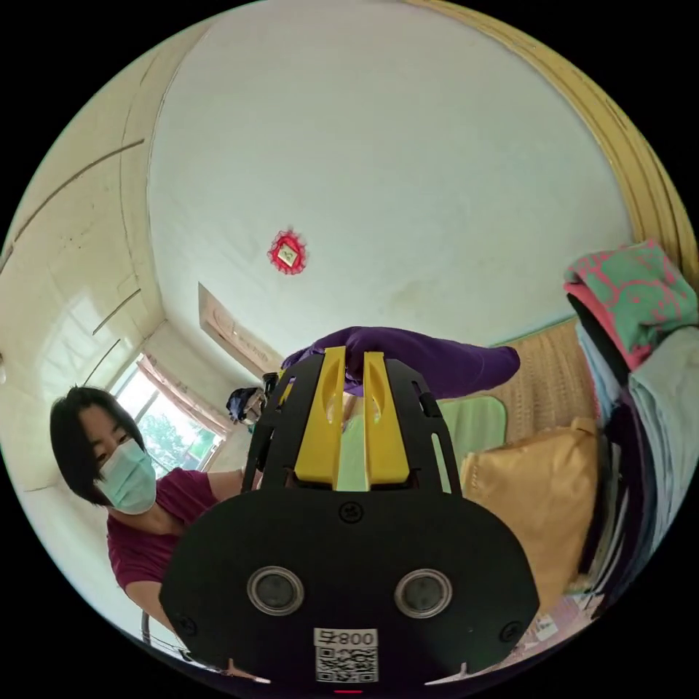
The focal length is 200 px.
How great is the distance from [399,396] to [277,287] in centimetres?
127.1

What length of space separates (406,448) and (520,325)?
40.94 inches

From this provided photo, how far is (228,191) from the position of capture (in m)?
0.76

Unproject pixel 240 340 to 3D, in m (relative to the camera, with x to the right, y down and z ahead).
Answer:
(-1.305, -0.171, 2.151)

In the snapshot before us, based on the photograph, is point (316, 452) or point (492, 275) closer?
point (316, 452)

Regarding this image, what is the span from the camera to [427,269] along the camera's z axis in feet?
2.57

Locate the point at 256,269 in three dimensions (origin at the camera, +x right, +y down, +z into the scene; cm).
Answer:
(-59.9, -52.5, 111.9)

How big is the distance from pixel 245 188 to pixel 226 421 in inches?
129.20

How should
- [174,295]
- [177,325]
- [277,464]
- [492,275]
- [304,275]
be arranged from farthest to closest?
1. [177,325]
2. [174,295]
3. [304,275]
4. [492,275]
5. [277,464]

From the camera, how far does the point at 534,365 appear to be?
0.64 m

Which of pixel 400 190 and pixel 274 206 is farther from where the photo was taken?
pixel 274 206

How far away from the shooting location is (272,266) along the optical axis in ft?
3.49

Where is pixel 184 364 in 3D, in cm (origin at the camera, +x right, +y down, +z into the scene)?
(-286.1, 15.4, 276.9)

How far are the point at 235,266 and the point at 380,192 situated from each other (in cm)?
104.0

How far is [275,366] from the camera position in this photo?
2.25 m

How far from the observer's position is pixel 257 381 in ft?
8.71

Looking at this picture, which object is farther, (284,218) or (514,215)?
(284,218)

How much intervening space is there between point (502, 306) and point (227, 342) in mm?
2806

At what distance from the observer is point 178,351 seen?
2.75 m

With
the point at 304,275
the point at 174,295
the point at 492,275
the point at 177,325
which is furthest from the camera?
the point at 177,325

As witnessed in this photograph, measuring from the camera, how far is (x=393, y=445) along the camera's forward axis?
69mm

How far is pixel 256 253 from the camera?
1029 mm

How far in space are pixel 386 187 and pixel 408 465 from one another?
0.84 m
